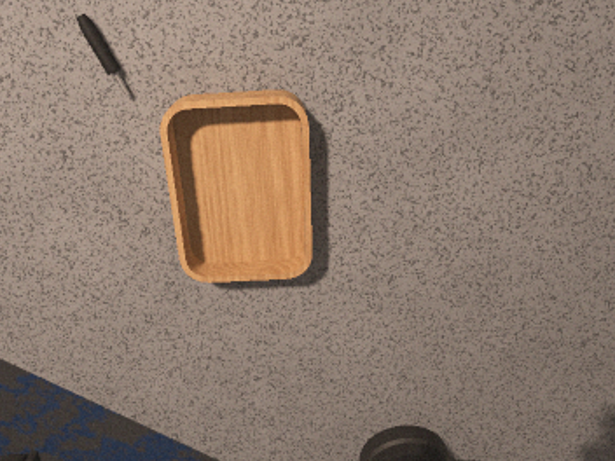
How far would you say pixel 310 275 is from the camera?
45.7 cm

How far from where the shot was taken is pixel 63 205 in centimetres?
42.1

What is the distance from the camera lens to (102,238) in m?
0.434

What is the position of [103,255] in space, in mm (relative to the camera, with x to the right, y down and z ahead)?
(-171, 21, 440)

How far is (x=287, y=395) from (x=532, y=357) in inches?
8.95

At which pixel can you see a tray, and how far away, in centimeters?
[240, 184], 41.9 centimeters

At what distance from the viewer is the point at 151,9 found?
0.371 meters

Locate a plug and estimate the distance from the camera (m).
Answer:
(100, 49), 0.369 m

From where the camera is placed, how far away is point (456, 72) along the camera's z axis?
399 millimetres

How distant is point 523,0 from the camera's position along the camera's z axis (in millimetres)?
383

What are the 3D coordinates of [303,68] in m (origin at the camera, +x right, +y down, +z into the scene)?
(-0.004, -0.113, 0.392)

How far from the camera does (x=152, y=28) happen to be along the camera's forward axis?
1.233 ft

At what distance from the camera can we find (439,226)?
17.52 inches
